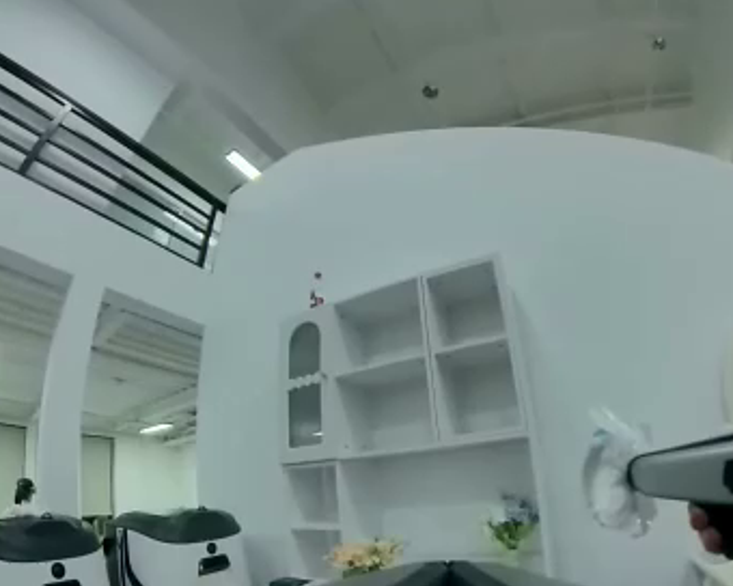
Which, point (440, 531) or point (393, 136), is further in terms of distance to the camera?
point (393, 136)

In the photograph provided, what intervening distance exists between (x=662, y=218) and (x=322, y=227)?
6.047ft

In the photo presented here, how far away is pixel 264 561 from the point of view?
4.518 ft

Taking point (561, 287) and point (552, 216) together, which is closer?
point (561, 287)

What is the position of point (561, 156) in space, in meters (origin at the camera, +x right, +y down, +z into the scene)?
(0.930, -0.752, 1.484)

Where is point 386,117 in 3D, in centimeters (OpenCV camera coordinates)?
(21.3, -252.6, 468.7)

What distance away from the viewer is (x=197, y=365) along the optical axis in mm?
3473

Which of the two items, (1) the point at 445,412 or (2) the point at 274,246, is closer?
(1) the point at 445,412

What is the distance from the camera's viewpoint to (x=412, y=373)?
1.28 meters

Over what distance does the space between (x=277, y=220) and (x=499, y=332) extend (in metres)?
1.88

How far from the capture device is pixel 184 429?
491.2 cm

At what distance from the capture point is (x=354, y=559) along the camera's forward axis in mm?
714

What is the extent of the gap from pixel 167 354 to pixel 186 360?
219 mm

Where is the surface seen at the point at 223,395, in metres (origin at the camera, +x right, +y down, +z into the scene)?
(-0.973, 0.628, 2.066)

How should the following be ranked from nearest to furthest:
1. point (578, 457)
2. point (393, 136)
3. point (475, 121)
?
point (578, 457) → point (393, 136) → point (475, 121)

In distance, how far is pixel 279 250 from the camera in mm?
2316

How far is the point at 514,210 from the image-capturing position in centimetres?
146.9

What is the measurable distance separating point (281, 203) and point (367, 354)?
1580 millimetres

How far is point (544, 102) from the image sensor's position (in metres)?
4.21

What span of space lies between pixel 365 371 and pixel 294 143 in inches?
155.77

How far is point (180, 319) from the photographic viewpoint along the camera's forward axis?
241.4 centimetres

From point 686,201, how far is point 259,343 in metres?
2.38

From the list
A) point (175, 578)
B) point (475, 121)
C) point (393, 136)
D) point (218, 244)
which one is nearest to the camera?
point (175, 578)
